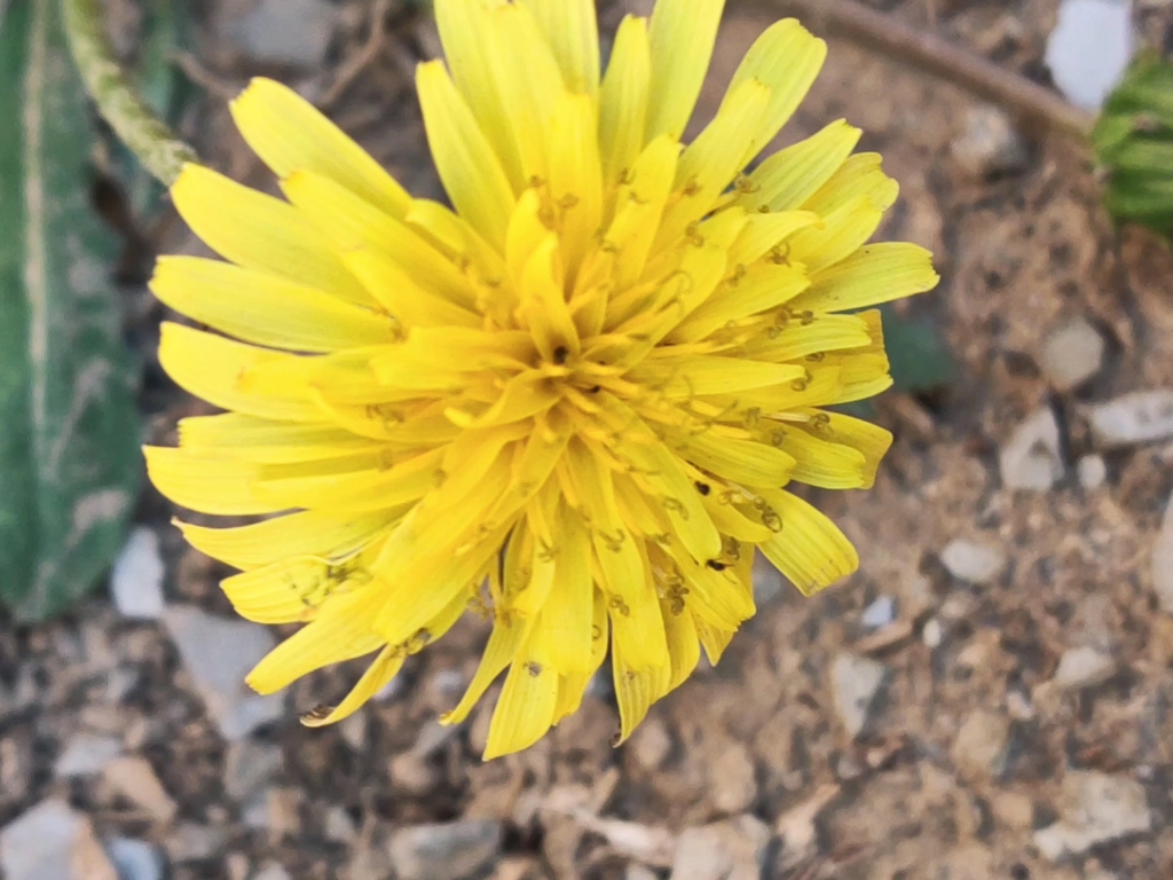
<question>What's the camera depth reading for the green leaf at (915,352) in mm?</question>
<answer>107mm.</answer>
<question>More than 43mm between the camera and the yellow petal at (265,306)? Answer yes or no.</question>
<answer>Yes.</answer>
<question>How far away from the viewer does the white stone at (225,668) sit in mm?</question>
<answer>112mm.</answer>
